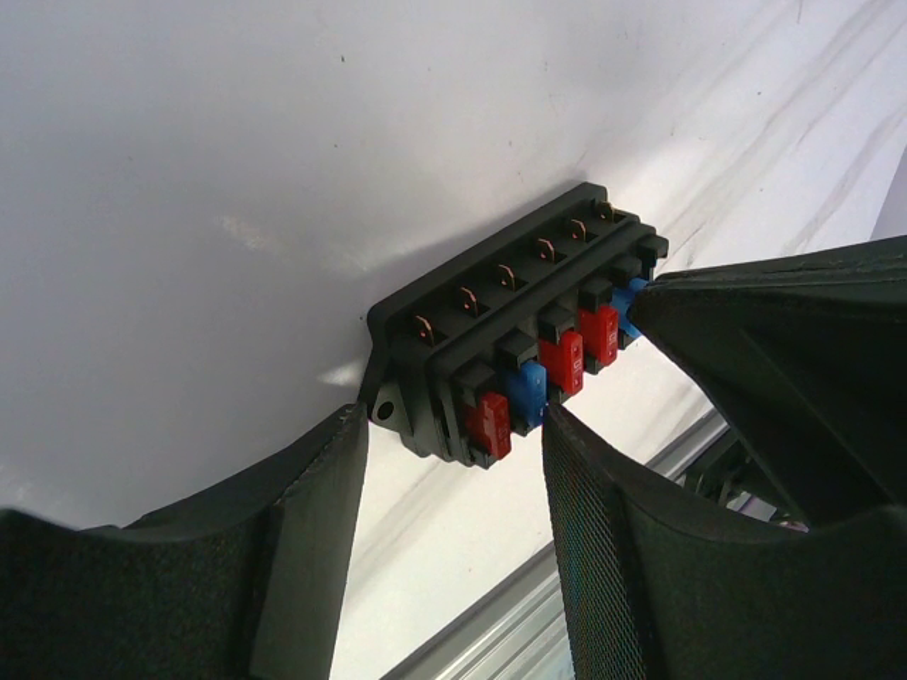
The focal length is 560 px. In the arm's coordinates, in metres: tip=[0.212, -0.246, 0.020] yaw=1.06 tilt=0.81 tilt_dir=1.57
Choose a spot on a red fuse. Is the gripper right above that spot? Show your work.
Red fuse: at (561, 357)
Going straight down, the gripper lands at: (429, 409)
Error right in the picture ~ 0.029 m
Error up in the picture ~ 0.013 m
Picture right, in the arm's axes = (cos(yaw), sin(yaw)) = (cos(1.06), sin(1.06)) = (0.489, 0.872)
Picture up, in the arm's axes = (-sin(yaw), cos(yaw)) = (-0.872, 0.489)
Move = error right * picture right + error up * picture up = 0.029 * (0.489, 0.872) + 0.013 * (-0.872, 0.489) = (0.003, 0.032) m
New position = tip + move = (0.212, -0.246) + (0.003, 0.032) = (0.215, -0.214) m
Length of the move = sqrt(0.003**2 + 0.032**2) = 0.032 m
Lined up (within 0.02 m)? 0.032 >= 0.02, so no
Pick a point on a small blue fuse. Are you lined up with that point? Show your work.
Small blue fuse: at (527, 386)
Going straight down, the gripper lands at: (429, 409)
Error right in the picture ~ 0.015 m
Error up in the picture ~ 0.011 m
Picture right, in the arm's axes = (cos(yaw), sin(yaw)) = (cos(1.06), sin(1.06)) = (0.489, 0.872)
Picture up, in the arm's axes = (-sin(yaw), cos(yaw)) = (-0.872, 0.489)
Move = error right * picture right + error up * picture up = 0.015 * (0.489, 0.872) + 0.011 * (-0.872, 0.489) = (-0.002, 0.018) m
New position = tip + move = (0.212, -0.246) + (-0.002, 0.018) = (0.210, -0.228) m
Length of the move = sqrt((-0.002)**2 + 0.018**2) = 0.018 m
Lined up (within 0.02 m)? 0.018 < 0.02, so yes
